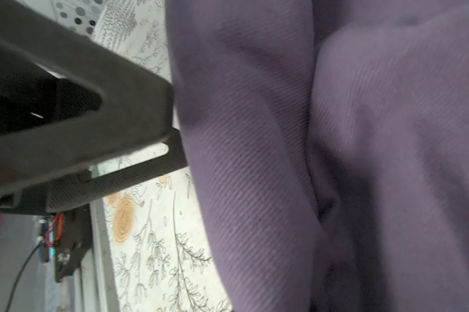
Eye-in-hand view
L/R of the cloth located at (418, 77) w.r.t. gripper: right
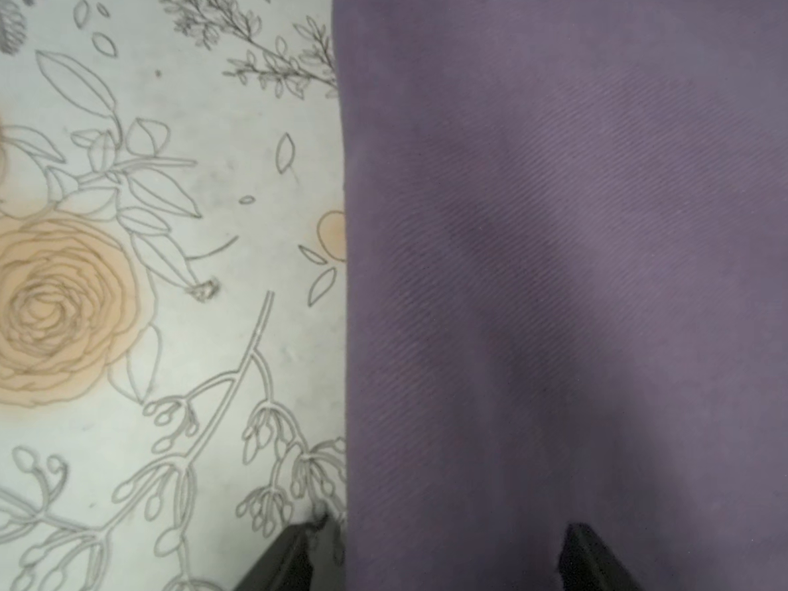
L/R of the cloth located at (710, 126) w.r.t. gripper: right
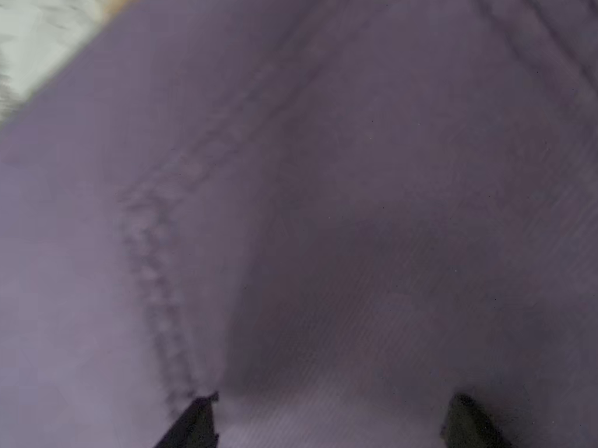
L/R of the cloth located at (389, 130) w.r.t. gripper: right
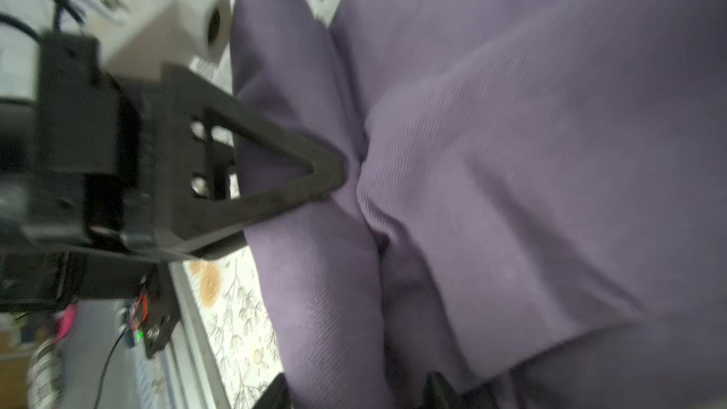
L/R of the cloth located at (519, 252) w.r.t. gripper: right
